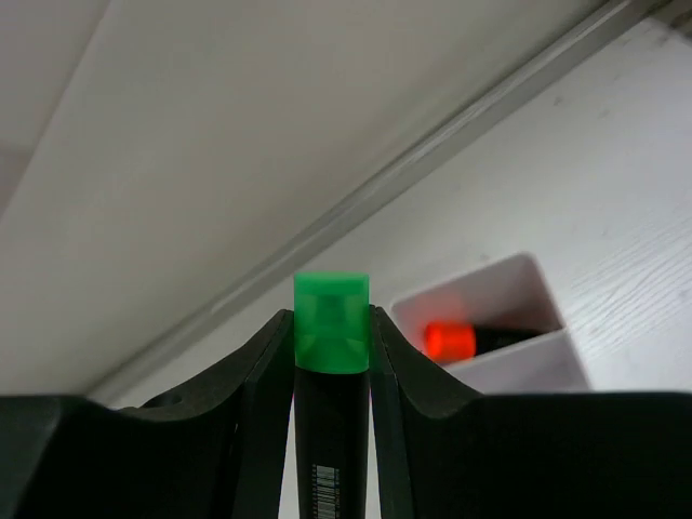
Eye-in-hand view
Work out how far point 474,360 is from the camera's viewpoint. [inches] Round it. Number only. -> 10
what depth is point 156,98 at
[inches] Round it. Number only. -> 12
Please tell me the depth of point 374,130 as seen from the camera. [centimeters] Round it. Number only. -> 44
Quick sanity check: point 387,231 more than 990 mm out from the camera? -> No.
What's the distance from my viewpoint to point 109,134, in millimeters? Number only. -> 318
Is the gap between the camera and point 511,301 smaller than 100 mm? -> No.
